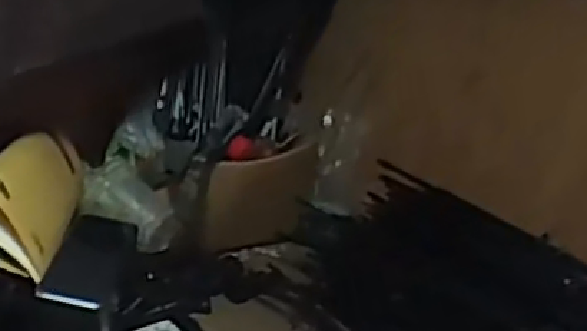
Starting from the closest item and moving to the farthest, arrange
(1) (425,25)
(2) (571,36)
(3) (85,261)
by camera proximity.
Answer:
(3) (85,261) → (2) (571,36) → (1) (425,25)

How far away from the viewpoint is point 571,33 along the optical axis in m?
0.811

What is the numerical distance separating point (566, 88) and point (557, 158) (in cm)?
6.5

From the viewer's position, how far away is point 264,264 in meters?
0.839

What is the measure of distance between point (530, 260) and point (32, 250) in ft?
1.461

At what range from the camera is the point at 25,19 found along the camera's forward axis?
67.9 centimetres

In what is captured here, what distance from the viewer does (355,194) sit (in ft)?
3.240

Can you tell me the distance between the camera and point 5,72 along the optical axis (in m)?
0.680

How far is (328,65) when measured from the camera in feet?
3.250

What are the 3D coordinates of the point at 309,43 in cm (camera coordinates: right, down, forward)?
(1.5, -13.1, 99.2)

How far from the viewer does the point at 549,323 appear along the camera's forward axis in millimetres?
759

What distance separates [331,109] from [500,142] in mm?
191

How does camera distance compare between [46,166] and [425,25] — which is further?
[425,25]

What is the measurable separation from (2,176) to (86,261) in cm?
9.5

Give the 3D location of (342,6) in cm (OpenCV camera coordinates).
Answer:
(4.9, -16.8, 98.0)

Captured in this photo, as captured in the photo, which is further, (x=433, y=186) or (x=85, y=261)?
(x=433, y=186)

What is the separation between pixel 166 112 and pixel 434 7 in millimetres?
285

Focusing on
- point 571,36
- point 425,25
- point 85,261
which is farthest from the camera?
point 425,25

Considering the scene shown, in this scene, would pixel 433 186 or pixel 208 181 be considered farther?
pixel 433 186

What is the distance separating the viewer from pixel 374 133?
98.0 centimetres

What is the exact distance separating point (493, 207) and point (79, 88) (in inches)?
16.77

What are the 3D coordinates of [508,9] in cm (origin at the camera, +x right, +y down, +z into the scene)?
(19.1, -14.0, 85.9)

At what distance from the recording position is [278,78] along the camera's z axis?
3.191 feet
